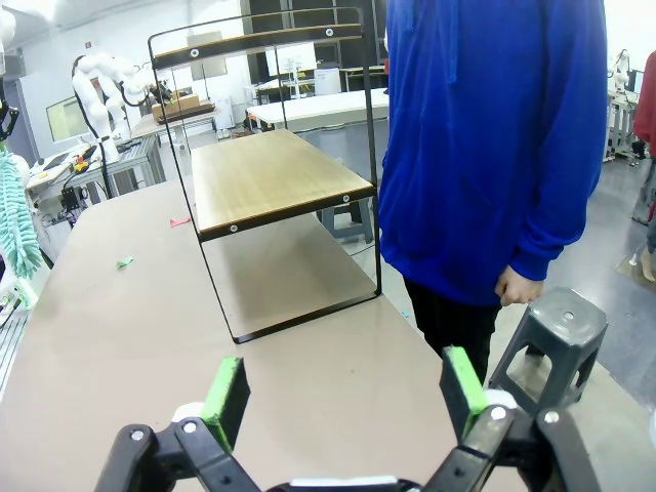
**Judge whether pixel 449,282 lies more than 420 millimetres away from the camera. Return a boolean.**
true

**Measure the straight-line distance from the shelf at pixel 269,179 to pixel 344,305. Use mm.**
Around 193 millimetres, point to point.

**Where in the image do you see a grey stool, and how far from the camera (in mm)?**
548,328, 932 millimetres

